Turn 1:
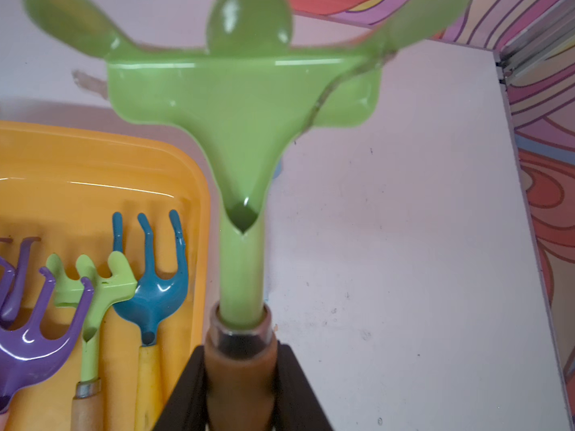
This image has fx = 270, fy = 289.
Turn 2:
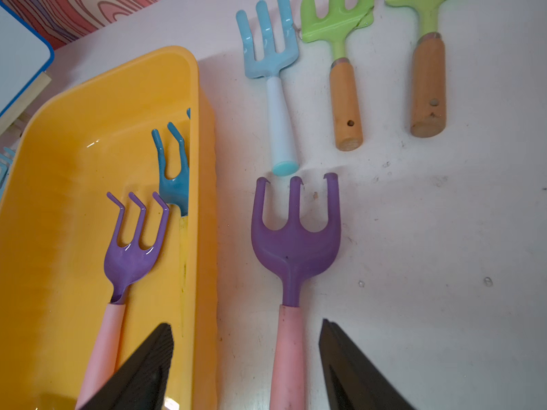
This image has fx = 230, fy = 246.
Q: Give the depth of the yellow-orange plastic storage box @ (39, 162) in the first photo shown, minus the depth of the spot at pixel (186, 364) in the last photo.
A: 8.8cm
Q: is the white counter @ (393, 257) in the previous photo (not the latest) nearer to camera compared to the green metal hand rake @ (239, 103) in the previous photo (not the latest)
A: no
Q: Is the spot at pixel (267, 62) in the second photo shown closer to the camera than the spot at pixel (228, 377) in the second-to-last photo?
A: no
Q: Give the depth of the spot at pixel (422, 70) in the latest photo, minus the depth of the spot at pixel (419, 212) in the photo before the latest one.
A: -14.4cm
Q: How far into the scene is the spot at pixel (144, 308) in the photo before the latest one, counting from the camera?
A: 23.3cm
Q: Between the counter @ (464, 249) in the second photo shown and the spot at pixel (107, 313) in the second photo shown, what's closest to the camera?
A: the counter @ (464, 249) in the second photo shown
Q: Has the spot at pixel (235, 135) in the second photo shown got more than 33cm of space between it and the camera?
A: no
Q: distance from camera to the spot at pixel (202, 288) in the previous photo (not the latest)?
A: 20.1cm
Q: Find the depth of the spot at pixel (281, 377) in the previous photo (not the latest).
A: 8.0cm
